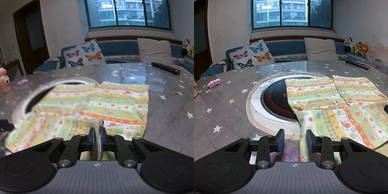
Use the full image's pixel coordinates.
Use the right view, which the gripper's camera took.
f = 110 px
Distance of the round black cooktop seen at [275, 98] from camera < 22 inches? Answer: Yes.
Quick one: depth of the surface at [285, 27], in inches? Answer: 86.4 inches.
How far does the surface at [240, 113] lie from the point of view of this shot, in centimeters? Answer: 23.8 centimeters.
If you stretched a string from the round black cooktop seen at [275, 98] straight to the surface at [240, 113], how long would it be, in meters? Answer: 0.100 meters.
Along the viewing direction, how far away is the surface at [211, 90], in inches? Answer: 13.8 inches.
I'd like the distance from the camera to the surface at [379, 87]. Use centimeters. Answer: 34.1 centimeters.
